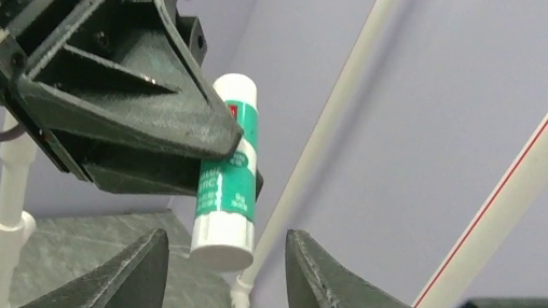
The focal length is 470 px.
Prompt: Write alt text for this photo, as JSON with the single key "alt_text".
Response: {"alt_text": "A black gripper holds a green and white tube upright, with two dark fingertips below it and pale poles against a plain grey background."}

Prompt: my fingertips and the glue stick at (225, 196), less than 0.03m apart? (Y/N)
Response: Y

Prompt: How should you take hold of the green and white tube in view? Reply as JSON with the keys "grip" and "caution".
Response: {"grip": "Close your fingers gently around the exposed lower part of the tube", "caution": "Avoid squeezing hard or bumping the black gripper that is near it"}

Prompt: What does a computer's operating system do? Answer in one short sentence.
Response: It manages the computer's hardware and lets programs run on it.

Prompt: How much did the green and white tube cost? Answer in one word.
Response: Unknown

